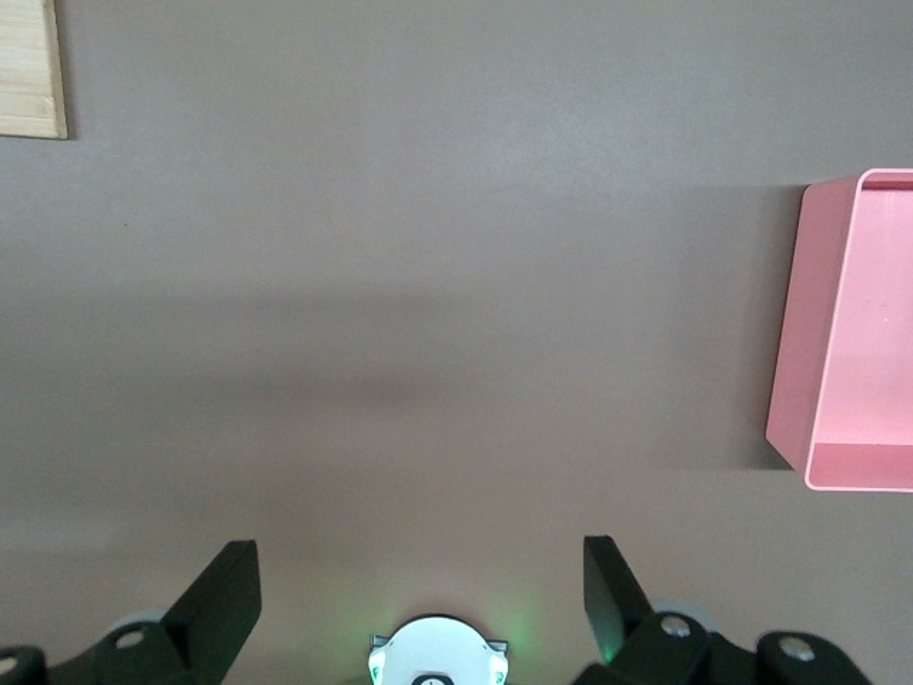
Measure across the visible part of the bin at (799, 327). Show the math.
Real size ≈ 31.3 cm
Opposite edges: (839, 180), (839, 490)
Apparent size = 490 - 180 = 310 px
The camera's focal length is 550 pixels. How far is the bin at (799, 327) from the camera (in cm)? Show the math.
Distance from the camera = focal length · real size / apparent size = 550 · 31.3 / 310 = 55.5 cm
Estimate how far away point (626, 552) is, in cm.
70.4
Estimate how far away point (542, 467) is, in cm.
67.9
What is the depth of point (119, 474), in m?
0.699
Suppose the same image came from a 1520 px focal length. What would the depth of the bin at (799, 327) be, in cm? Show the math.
Distance from the camera = focal length · real size / apparent size = 1520 · 31.3 / 310 = 153.5 cm
